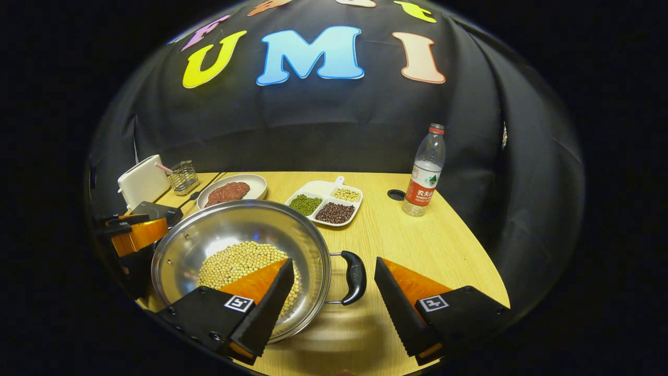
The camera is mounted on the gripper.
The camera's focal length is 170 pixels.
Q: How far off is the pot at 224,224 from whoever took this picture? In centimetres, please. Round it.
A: approximately 26 centimetres
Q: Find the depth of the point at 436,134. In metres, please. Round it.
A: approximately 0.27 metres
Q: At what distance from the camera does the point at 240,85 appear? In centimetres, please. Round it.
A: approximately 41 centimetres
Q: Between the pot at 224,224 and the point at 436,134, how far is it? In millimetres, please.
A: approximately 455 millimetres
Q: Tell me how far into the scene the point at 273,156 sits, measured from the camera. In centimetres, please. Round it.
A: approximately 57 centimetres
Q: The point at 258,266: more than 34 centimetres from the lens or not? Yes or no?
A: no
